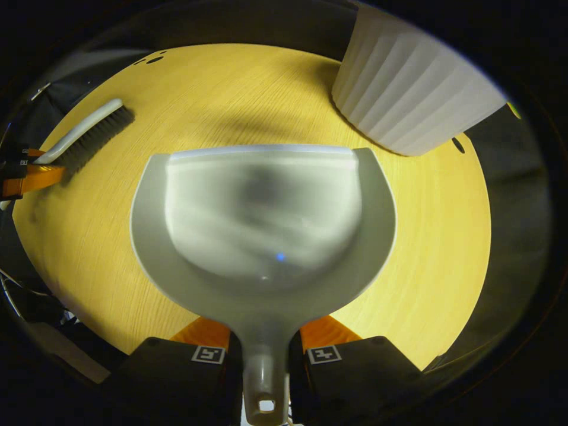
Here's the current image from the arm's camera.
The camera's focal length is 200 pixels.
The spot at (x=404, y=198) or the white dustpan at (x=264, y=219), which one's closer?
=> white dustpan at (x=264, y=219)
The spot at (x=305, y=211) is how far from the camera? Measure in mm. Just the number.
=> 161
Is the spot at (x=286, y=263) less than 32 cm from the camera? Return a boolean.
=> True
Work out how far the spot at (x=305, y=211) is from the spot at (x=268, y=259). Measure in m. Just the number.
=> 0.055
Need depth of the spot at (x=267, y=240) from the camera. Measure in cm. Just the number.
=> 15.5
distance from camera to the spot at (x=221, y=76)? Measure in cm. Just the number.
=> 21.8
